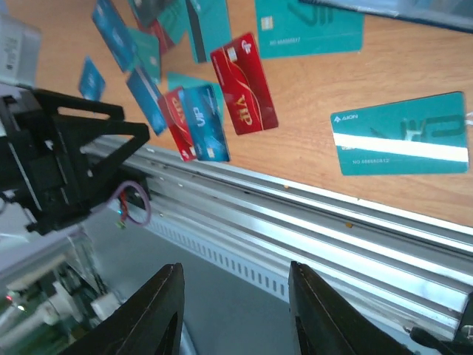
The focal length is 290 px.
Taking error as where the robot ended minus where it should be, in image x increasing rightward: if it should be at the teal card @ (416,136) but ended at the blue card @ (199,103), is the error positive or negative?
negative
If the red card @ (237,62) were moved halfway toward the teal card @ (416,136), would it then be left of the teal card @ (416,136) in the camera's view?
yes
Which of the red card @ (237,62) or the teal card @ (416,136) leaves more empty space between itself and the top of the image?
the teal card
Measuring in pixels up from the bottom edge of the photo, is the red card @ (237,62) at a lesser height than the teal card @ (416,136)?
no
